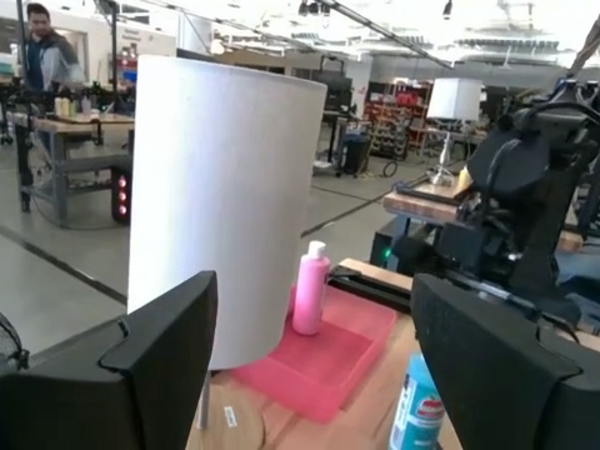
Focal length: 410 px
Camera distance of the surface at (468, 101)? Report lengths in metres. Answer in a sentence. The photo places the surface at (468, 101) at a depth of 2.38 metres.
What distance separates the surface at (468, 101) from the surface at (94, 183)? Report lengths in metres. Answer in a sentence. From the surface at (468, 101) to the surface at (94, 183) it is 3.17 metres.
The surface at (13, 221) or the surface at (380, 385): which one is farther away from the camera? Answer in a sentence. In this photo, of the surface at (13, 221) and the surface at (380, 385), the more distant one is the surface at (13, 221).
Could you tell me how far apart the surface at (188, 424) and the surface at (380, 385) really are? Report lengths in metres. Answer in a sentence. A string stretched from the surface at (188, 424) to the surface at (380, 385) would measure 0.59 metres.
